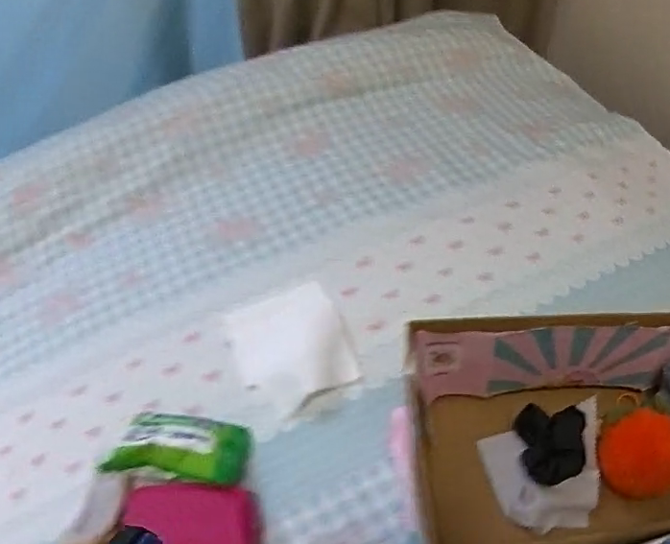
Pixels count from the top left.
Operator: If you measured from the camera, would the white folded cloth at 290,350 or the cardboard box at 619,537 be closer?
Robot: cardboard box
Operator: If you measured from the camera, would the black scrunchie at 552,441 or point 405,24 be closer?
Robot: black scrunchie at 552,441
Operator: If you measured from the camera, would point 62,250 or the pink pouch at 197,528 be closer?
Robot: pink pouch at 197,528
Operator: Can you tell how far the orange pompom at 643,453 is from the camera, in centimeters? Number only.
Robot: 40.0
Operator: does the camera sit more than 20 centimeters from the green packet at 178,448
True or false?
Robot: True.
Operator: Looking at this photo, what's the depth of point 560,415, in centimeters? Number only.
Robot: 44.0
